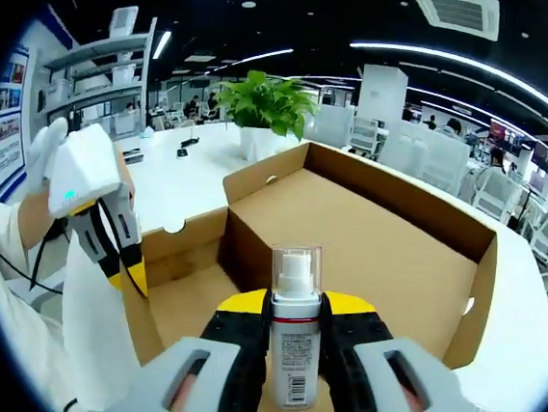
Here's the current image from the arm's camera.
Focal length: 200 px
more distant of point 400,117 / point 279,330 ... point 400,117
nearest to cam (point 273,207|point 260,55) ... point 273,207
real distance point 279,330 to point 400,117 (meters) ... 5.74
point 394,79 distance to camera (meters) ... 3.82
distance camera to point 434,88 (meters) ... 3.33
